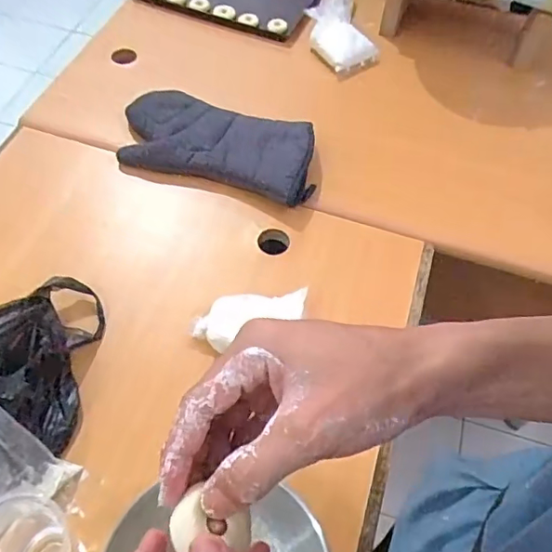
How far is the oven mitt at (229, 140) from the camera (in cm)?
89.2
